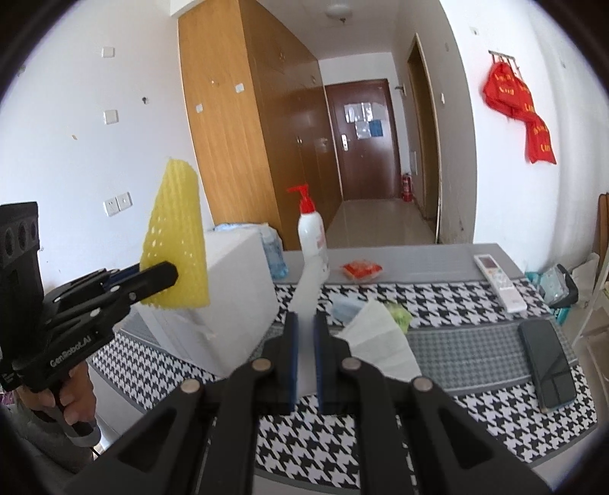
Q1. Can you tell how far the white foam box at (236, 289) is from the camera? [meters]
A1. 0.303 m

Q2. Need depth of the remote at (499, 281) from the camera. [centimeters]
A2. 32.1 cm

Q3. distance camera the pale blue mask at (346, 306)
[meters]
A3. 0.351 m

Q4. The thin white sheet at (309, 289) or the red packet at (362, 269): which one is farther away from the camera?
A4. the red packet

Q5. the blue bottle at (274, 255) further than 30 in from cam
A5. no

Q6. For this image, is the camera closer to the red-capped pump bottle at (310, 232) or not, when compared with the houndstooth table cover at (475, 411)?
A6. no

